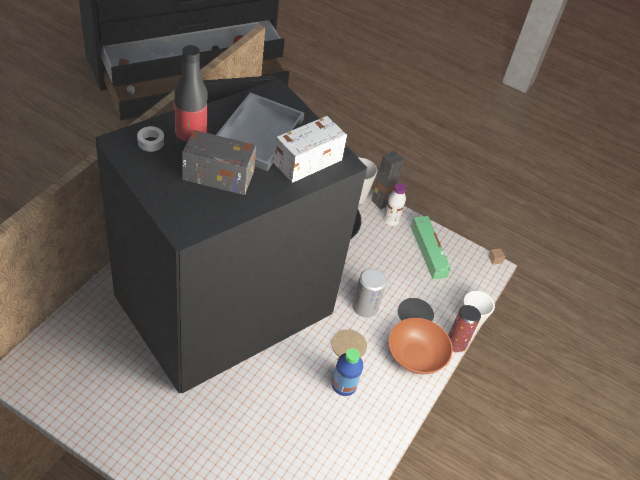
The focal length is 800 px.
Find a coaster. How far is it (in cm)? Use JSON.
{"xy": [415, 309], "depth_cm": 201.3}
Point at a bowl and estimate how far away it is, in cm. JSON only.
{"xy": [420, 346], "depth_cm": 194.3}
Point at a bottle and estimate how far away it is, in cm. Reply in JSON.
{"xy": [189, 99], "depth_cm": 145.0}
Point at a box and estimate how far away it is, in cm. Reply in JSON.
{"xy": [387, 178], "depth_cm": 213.8}
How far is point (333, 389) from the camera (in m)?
1.839
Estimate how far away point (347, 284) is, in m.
2.043
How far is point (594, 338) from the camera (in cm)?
285.2
